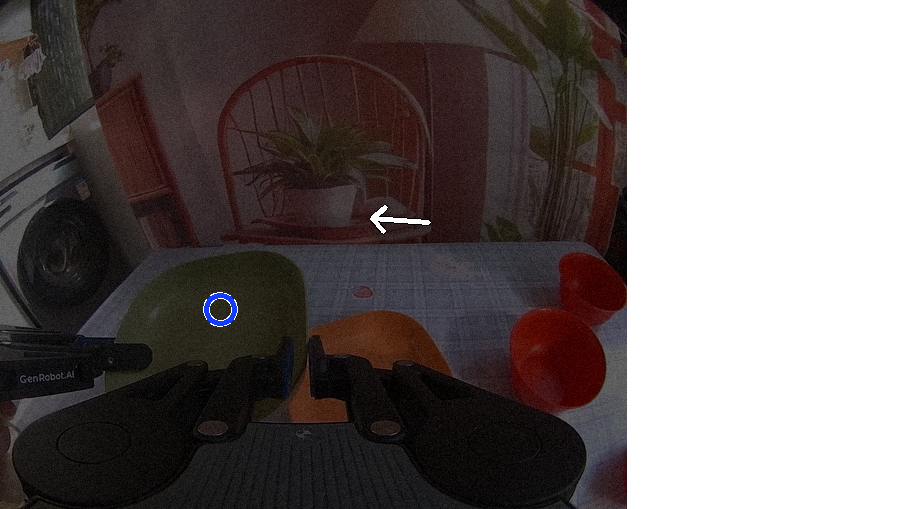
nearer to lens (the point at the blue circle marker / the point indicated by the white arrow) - the point at the blue circle marker
